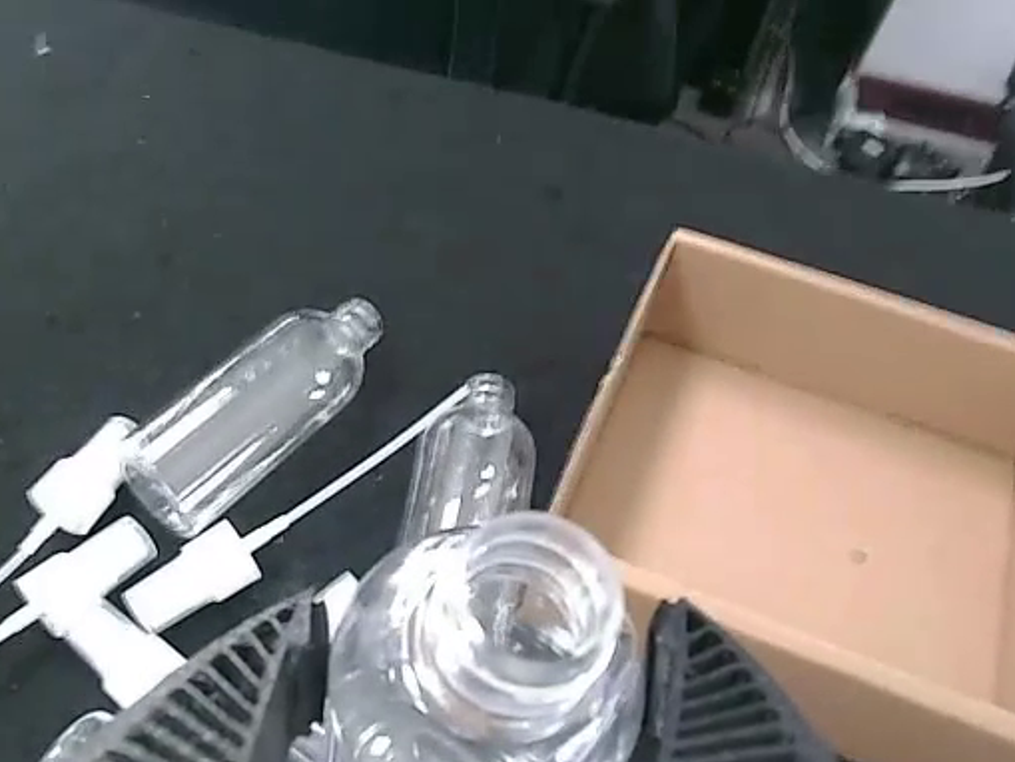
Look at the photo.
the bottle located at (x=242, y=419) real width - 4 centimetres
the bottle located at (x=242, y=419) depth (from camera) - 31 centimetres
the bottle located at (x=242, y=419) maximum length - 12 centimetres
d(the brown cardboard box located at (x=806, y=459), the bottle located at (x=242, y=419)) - 21 centimetres
